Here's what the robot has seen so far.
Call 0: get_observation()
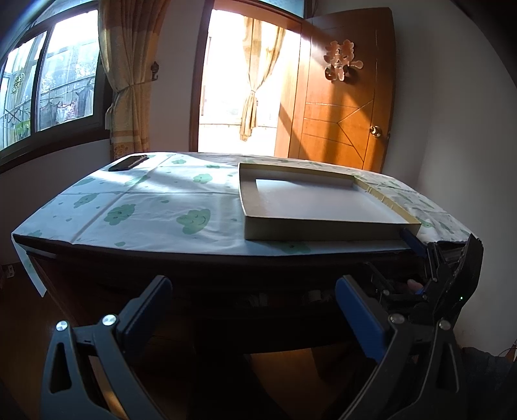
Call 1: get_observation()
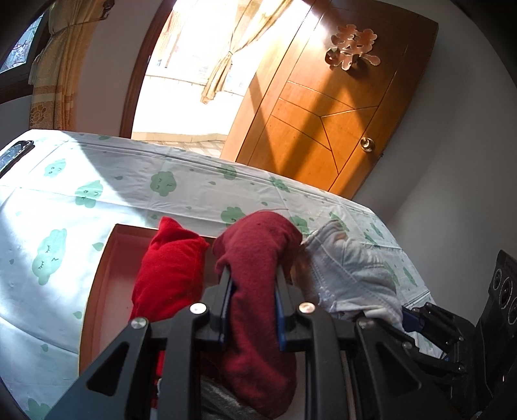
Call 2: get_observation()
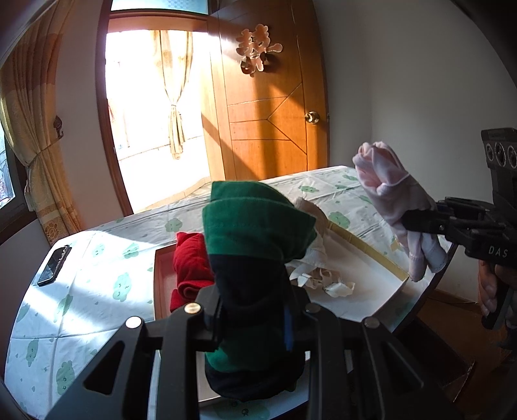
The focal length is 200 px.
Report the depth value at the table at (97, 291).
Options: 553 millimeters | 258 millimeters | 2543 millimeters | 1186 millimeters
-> 258 millimeters
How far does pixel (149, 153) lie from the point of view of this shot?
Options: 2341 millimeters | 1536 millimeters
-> 2341 millimeters
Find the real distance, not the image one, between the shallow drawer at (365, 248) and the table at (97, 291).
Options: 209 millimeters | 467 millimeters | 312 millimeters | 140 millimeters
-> 467 millimeters
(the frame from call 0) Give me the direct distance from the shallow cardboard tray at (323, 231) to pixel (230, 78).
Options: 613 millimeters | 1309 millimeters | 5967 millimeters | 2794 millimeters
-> 2794 millimeters
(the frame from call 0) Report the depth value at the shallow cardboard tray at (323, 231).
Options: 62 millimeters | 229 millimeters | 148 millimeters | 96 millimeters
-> 229 millimeters
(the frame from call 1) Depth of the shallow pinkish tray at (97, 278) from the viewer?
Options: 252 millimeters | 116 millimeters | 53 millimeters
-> 116 millimeters
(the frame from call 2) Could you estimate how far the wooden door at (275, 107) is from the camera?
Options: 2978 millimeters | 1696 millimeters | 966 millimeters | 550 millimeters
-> 966 millimeters
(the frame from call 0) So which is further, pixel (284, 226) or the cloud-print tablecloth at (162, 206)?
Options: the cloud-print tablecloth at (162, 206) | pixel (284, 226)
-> the cloud-print tablecloth at (162, 206)
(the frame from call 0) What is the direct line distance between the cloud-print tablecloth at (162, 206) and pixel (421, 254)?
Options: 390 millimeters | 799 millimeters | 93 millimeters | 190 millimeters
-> 390 millimeters
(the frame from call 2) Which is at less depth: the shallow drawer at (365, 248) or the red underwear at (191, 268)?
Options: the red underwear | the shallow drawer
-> the red underwear
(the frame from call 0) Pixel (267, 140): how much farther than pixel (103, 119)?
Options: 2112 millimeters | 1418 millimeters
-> 2112 millimeters
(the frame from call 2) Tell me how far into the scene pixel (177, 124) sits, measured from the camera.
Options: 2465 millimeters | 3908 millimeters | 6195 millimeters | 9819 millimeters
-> 2465 millimeters
